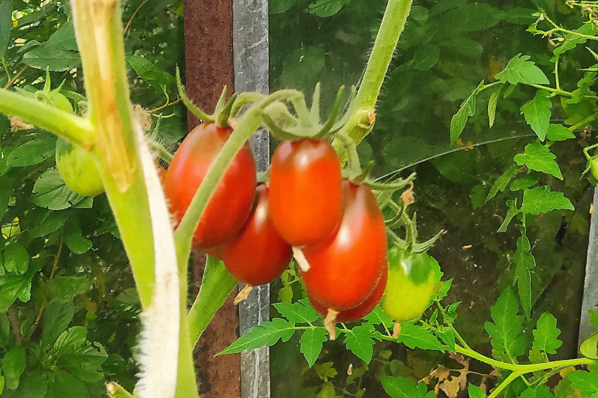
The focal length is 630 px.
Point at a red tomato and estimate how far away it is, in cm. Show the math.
Location: (349, 254)
Endpoints: (330, 307), (371, 191)
Size in pixels = sqrt((371 - 330)^2 + (307 - 191)^2) = 123 px
Physical size: about 5.8 cm
Depth = focal length * physical size / size in pixels = 630 * 5.8 / 123 = 29.7 cm
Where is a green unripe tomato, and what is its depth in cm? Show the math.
Location: (409, 284)
Endpoints: (399, 322), (417, 254)
Size in pixels = sqrt((417 - 399)^2 + (322 - 254)^2) = 70 px
Physical size: about 4.2 cm
Depth = focal length * physical size / size in pixels = 630 * 4.2 / 70 = 37.8 cm
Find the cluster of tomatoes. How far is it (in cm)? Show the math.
Location: (287, 219)
Endpoints: (174, 154), (386, 276)
Size in pixels = sqrt((386 - 174)^2 + (276 - 154)^2) = 245 px
Physical size: about 11.5 cm
Depth = focal length * physical size / size in pixels = 630 * 11.5 / 245 = 29.6 cm
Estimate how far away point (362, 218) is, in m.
0.29
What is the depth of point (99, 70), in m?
0.21
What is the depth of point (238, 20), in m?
0.54
